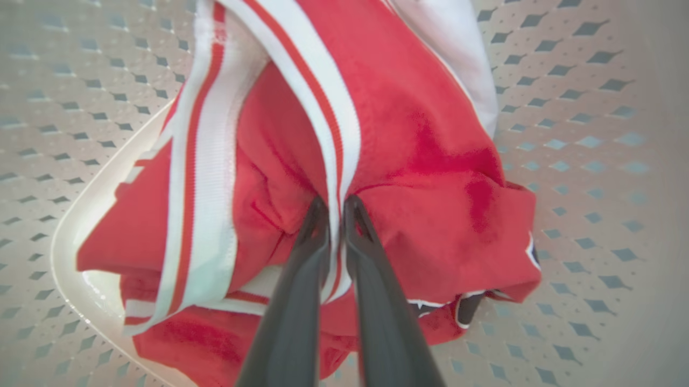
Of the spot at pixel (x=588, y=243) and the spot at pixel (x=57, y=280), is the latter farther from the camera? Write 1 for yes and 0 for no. 1
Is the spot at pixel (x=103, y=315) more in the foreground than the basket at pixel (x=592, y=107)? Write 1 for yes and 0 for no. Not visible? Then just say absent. 0
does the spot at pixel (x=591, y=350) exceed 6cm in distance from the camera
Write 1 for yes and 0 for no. 1
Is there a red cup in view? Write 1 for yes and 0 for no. 0
